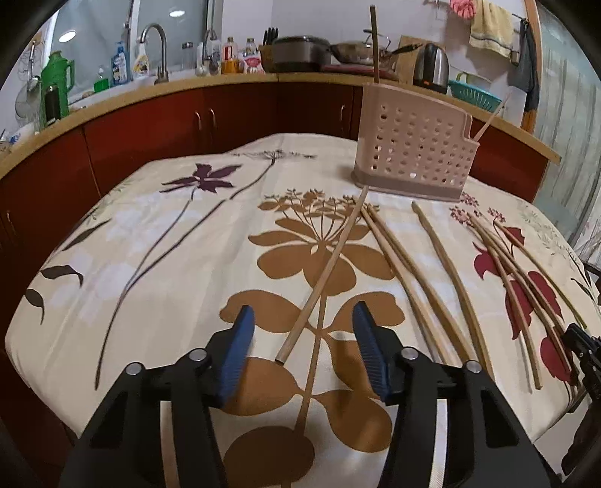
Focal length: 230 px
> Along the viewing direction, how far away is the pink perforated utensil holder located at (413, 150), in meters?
About 0.258 meters from the camera.
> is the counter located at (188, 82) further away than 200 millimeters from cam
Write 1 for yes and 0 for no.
1
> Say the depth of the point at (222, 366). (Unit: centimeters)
Around 7.1 centimeters.
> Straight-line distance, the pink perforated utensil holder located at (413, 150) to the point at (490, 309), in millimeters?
Best guess: 216 millimeters.
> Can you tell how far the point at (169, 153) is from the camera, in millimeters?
Maybe 596 millimeters.
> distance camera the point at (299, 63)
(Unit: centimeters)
Looks like 81.5 centimeters.
